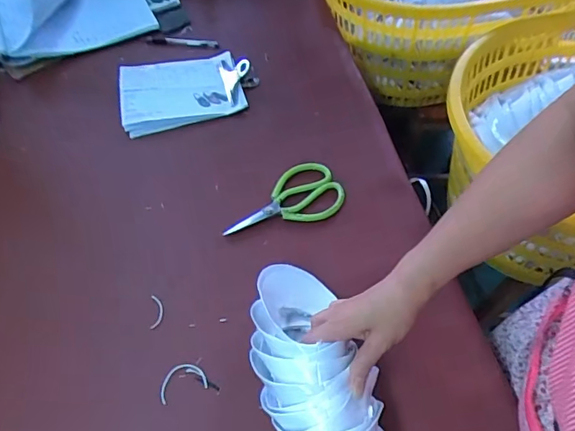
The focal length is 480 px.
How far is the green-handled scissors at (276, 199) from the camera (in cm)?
73.4
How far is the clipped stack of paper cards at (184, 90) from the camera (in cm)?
89.3
